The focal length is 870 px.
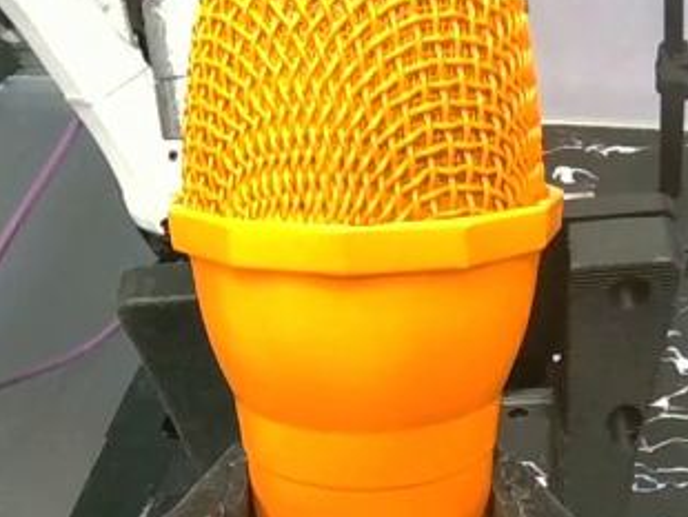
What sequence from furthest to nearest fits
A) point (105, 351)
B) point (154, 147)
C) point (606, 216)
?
point (105, 351), point (154, 147), point (606, 216)

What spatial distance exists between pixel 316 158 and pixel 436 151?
1.2cm

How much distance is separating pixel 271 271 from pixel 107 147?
456 millimetres

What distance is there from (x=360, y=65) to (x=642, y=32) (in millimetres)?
695

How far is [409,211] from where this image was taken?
87mm

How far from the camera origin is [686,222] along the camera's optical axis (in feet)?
2.040

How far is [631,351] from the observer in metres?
0.176

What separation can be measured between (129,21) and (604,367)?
231mm

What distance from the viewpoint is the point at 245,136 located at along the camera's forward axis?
90 mm

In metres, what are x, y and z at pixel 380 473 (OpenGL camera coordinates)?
(0.004, -0.026, -0.101)

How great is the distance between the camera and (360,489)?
101 millimetres

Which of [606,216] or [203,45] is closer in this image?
[203,45]

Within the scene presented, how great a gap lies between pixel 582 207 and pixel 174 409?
0.099 metres

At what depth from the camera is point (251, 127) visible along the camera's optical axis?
0.089 metres

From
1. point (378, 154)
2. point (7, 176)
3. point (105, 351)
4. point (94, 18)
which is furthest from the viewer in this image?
point (7, 176)

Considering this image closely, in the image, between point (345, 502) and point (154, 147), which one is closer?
point (345, 502)

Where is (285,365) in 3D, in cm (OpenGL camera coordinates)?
(-0.7, -1.2, -9.9)

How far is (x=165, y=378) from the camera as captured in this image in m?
0.191

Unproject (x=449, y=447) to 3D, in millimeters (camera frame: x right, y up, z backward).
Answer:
(13, -22, -101)

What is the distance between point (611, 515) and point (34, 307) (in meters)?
0.636

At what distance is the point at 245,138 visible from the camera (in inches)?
3.56

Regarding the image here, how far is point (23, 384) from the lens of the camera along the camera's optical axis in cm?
68.6
